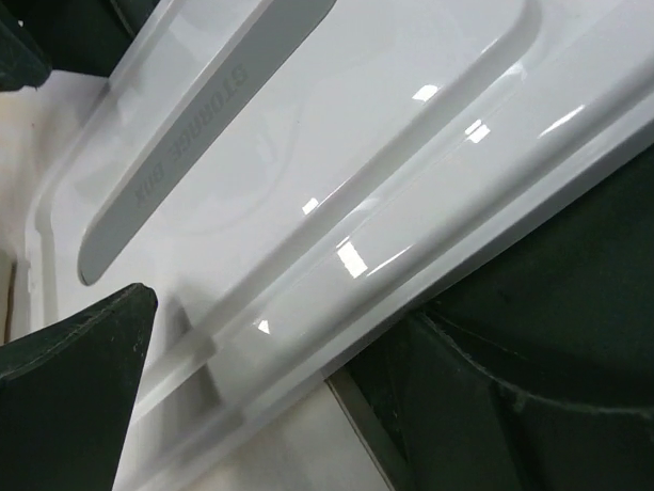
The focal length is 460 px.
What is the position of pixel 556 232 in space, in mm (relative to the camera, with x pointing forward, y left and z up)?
(112, -53, 3)

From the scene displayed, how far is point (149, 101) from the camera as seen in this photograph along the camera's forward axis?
0.695ft

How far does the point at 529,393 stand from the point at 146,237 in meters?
0.158

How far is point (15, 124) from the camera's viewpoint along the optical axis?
402mm

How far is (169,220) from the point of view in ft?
0.593

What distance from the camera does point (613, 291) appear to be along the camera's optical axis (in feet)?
0.342

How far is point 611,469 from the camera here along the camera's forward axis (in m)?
0.053

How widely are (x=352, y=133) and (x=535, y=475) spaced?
0.328ft

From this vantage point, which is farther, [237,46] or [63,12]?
[63,12]

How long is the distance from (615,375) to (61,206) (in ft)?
0.827

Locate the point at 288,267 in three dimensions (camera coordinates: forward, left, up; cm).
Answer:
(13.9, 1.2, -0.7)

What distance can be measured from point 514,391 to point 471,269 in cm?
4.9

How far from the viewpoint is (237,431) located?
0.447 ft

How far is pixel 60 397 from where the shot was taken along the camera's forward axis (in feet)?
0.278

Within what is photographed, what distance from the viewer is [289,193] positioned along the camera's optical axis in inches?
5.75

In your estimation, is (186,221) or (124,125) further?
(124,125)

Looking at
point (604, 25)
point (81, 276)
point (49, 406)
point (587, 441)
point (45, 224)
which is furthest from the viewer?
point (45, 224)

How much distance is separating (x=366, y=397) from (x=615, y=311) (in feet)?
0.215

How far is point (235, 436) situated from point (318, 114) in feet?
0.339

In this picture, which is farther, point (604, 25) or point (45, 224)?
point (45, 224)

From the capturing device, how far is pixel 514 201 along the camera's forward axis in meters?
0.108

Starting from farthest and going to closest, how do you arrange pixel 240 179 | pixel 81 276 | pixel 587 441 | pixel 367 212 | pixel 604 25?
pixel 81 276 → pixel 240 179 → pixel 367 212 → pixel 604 25 → pixel 587 441

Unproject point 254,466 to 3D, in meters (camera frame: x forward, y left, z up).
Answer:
(0.148, 0.024, -0.072)
